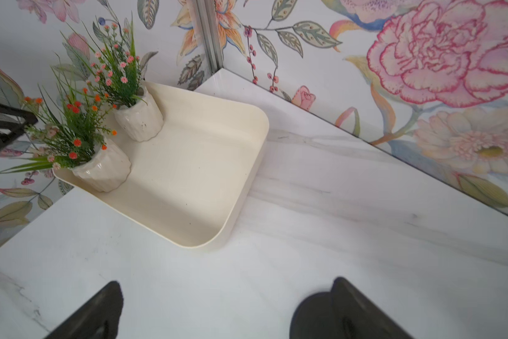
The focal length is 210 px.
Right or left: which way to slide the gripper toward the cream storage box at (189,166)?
left
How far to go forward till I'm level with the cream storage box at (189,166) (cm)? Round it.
32
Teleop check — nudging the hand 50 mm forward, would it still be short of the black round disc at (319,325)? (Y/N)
Y
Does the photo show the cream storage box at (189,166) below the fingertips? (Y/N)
N
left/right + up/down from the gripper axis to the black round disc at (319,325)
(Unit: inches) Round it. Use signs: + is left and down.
-5, 7
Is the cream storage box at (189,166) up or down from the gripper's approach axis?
down
